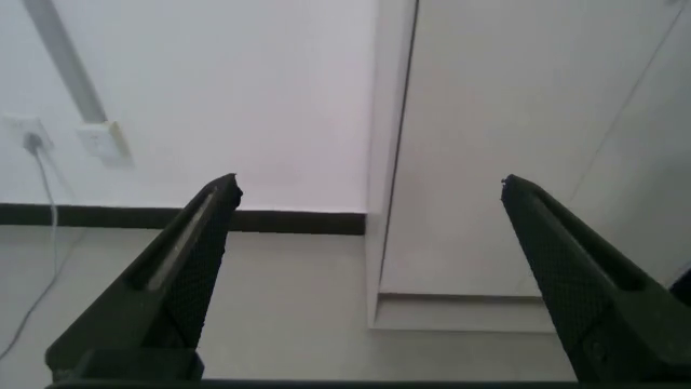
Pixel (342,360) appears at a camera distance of 58.9 centimeters.
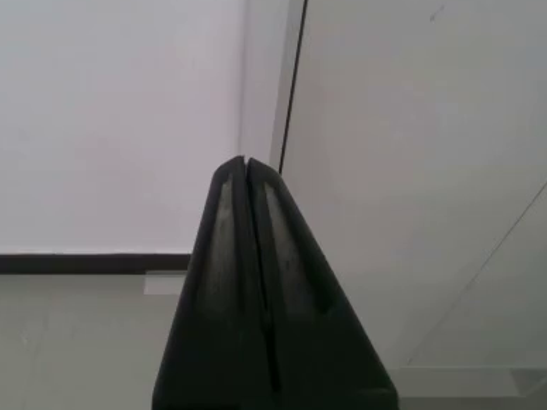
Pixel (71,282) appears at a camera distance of 82.2 centimeters.
